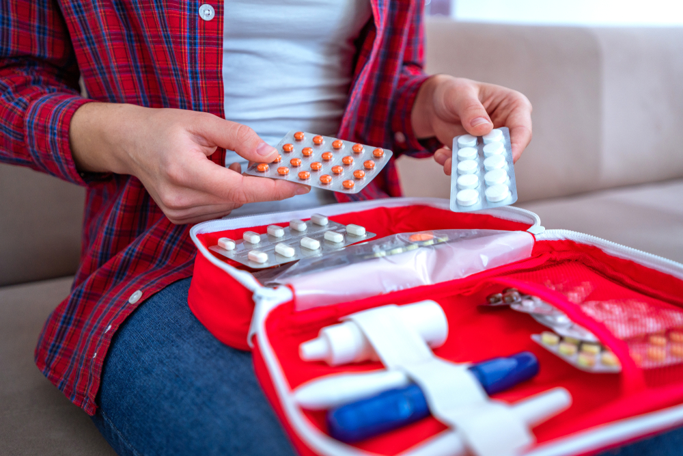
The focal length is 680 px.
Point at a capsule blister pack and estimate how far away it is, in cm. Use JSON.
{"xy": [291, 241], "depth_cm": 41.7}
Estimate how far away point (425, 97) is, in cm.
55.3
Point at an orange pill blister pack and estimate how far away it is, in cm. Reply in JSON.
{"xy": [324, 163], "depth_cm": 45.5}
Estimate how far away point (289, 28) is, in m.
0.492
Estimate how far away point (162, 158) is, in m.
0.410
